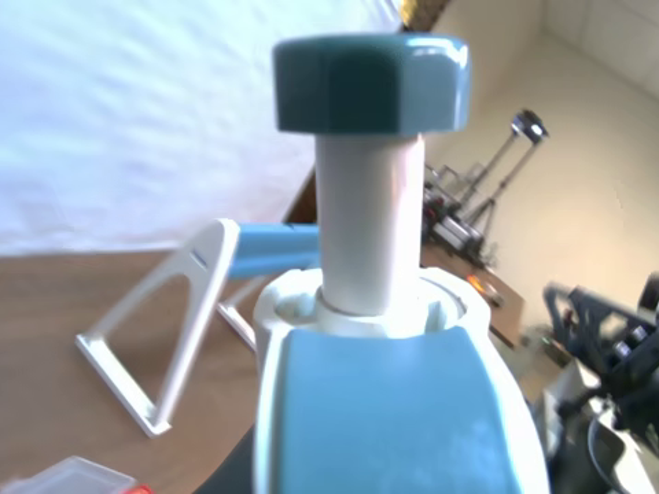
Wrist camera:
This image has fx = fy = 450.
- What's the straight distance from the point at (x=202, y=474) over to the point at (x=604, y=76)? [m] Return JSON.
- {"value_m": 4.11}
- Estimate the camera's range to the point at (x=497, y=291). [m] Return JSON.
- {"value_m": 2.71}
- Say the depth of the point at (x=202, y=474). [m] Return JSON.
- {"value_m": 0.56}
- what depth is the point at (x=551, y=265) at
[m] Return JSON.
- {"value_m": 3.56}
- How far away from the viewer does the point at (x=604, y=76) sit? [m] Return JSON.
- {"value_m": 3.47}
- So is the point at (x=600, y=168) further from the camera than 8 m, would you say? Return JSON.
- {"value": false}
- What depth does the camera see the point at (x=74, y=93) at? [m] Return JSON.
- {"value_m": 0.58}
- Can you estimate how far the point at (x=600, y=168) is from the point at (x=497, y=291)? [m] Return JSON.
- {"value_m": 1.65}
